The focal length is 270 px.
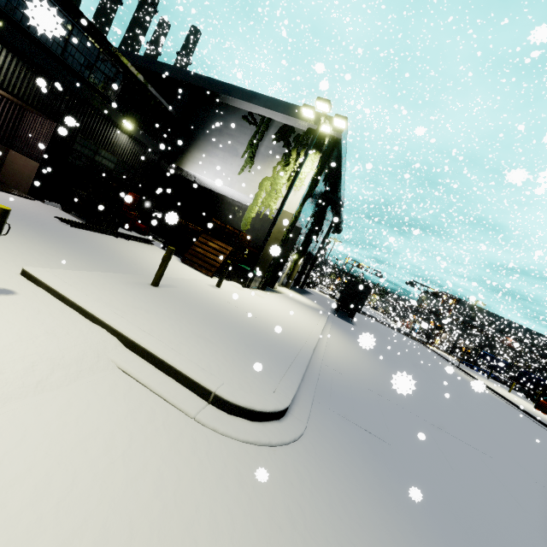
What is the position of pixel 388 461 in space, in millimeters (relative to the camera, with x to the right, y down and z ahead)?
(2056, 3355, 4891)

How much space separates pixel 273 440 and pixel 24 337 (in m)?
3.54

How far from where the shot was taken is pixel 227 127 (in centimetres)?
1788

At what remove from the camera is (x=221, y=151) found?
1789cm

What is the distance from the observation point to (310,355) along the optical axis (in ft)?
26.2

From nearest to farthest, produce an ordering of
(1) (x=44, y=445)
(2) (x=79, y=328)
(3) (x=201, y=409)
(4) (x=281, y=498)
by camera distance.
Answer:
(1) (x=44, y=445) → (4) (x=281, y=498) → (3) (x=201, y=409) → (2) (x=79, y=328)

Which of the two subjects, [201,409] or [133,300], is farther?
[133,300]

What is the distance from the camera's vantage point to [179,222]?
15914 mm

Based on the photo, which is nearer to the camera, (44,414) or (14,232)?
(44,414)

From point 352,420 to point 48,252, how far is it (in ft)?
26.8

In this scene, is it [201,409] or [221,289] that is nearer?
[201,409]

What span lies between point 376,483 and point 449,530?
42.3 inches

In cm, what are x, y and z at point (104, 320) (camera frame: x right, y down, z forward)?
(-277, 77, 450)

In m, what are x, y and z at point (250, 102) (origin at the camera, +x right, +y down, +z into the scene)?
(-1.37, -10.34, 16.50)

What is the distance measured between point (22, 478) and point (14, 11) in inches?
579

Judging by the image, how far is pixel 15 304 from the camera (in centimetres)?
405

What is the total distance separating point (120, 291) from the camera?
6043mm

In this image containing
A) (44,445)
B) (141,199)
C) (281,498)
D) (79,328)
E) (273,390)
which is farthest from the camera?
(141,199)

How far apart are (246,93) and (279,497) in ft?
62.8

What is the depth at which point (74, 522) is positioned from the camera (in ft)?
6.63

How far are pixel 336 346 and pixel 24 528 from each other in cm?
1151

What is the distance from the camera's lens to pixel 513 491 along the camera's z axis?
20.1ft

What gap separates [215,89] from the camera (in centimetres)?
1711
